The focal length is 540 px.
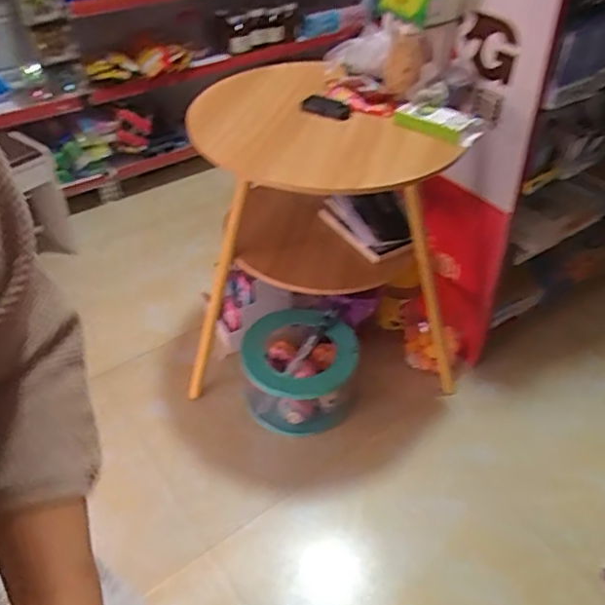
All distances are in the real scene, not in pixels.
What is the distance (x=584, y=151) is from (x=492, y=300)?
0.427 m

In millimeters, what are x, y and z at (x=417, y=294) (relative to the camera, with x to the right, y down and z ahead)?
(292, -20, 1382)

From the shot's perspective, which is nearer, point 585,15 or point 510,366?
point 585,15

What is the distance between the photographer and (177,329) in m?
1.559

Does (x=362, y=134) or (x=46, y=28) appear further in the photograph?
(x=46, y=28)

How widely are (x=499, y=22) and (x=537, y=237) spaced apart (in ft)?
1.776

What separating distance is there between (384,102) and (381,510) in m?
0.889

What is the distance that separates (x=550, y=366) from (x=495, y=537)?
20.25 inches

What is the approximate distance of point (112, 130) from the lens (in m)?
1.890

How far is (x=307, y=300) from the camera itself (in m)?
1.404

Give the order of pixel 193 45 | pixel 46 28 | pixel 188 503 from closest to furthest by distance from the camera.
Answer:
pixel 188 503 < pixel 46 28 < pixel 193 45

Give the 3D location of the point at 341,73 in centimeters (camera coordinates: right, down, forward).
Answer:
(8.9, -52.4, 124.7)

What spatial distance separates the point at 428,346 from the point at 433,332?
48 mm

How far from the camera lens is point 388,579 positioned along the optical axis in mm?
1123

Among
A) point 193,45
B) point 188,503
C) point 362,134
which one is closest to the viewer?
point 362,134

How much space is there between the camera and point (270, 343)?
145.8cm

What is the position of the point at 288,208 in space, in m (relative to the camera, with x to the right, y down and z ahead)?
(-0.035, -0.240, 1.395)

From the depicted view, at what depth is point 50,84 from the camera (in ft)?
5.585

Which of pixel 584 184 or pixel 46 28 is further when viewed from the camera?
pixel 46 28

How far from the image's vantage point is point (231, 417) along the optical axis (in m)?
1.360

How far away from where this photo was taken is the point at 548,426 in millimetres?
1352

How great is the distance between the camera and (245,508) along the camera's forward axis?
1.204m

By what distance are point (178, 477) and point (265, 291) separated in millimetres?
485
